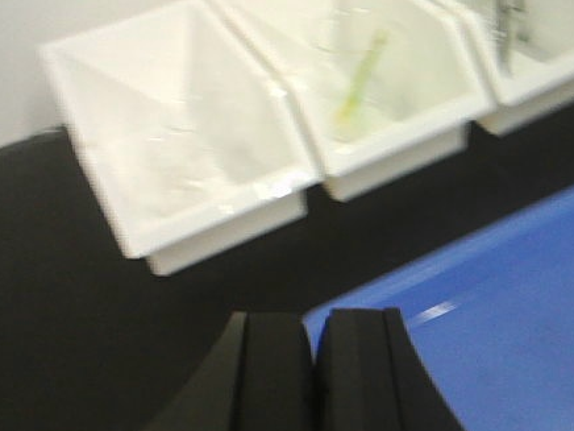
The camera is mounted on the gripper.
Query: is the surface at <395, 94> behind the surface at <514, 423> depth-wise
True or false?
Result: true
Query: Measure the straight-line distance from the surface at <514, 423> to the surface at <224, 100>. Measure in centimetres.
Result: About 36.3 cm.
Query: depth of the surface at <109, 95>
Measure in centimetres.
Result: 61.9 cm from the camera.
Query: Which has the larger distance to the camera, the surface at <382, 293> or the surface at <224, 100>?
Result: The surface at <224, 100> lies farther out.
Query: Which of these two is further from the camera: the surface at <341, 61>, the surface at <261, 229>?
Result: The surface at <341, 61>, by depth.
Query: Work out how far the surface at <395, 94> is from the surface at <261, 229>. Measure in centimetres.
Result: roughly 18.8 cm
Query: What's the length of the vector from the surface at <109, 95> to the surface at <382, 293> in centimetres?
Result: It's about 33.7 cm.
